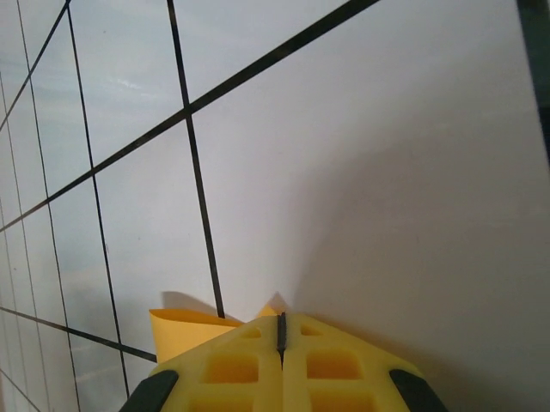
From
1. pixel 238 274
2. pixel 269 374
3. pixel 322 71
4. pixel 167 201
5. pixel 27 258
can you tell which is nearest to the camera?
pixel 269 374

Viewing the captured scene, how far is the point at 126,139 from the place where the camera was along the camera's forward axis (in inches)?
6.26

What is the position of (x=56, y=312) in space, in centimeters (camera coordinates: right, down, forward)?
(-17.8, 8.3, 27.4)

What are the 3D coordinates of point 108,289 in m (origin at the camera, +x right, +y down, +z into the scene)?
(-0.095, 0.046, 0.192)

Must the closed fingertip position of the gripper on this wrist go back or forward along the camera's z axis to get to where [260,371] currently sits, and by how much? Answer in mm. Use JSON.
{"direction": "back", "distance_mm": 29}

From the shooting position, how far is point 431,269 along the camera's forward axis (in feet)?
0.232

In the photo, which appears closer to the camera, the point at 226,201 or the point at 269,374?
the point at 269,374

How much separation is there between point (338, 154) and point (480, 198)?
0.033 metres

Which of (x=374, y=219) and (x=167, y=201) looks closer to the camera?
(x=374, y=219)

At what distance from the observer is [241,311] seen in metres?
0.114

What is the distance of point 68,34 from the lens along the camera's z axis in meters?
0.199

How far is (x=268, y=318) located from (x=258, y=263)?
2.3 cm

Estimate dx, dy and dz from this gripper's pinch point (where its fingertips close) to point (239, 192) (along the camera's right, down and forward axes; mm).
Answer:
(-13, -40, 16)

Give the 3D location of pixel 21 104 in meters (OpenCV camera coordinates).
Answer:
(-0.216, -0.090, 0.286)

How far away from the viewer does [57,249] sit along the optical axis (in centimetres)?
25.5

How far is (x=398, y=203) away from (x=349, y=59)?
0.116 feet

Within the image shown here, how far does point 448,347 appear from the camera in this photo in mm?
70

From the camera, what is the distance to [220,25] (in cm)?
10.8

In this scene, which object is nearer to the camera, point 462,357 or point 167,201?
point 462,357

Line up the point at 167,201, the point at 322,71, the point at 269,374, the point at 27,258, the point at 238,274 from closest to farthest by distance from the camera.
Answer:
the point at 269,374
the point at 322,71
the point at 238,274
the point at 167,201
the point at 27,258

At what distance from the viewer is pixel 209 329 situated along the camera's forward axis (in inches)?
4.75

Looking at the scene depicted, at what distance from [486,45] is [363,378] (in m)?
0.065

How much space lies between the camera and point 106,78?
169 mm

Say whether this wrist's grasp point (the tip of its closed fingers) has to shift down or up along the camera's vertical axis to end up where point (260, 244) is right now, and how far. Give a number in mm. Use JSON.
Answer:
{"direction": "up", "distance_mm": 24}

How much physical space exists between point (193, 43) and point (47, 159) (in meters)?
0.195

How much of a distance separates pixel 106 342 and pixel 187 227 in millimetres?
122

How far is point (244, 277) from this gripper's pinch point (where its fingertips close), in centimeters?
2.5
